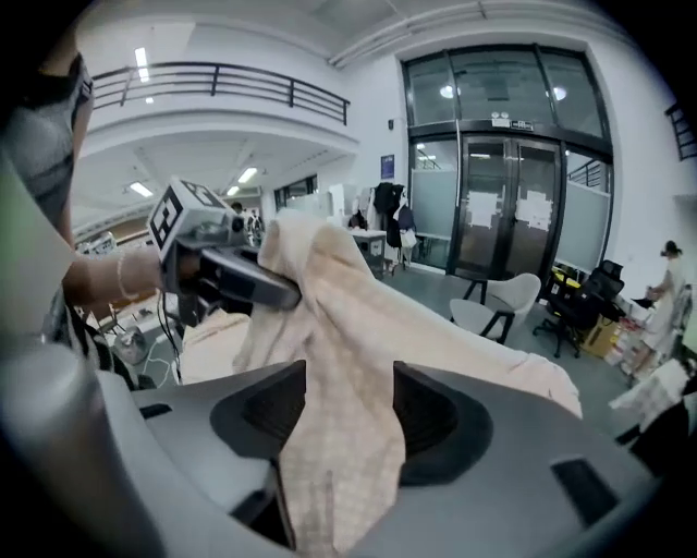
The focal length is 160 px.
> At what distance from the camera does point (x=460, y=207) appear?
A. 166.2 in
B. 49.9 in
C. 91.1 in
C. 91.1 in
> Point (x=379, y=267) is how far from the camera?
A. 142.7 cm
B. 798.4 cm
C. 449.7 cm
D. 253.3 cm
D. 253.3 cm
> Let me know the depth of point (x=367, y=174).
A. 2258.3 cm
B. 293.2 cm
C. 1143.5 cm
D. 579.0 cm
B. 293.2 cm
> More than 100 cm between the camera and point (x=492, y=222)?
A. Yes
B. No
A. Yes
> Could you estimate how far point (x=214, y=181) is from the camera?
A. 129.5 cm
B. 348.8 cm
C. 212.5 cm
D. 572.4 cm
B. 348.8 cm
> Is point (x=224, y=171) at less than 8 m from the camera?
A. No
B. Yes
B. Yes
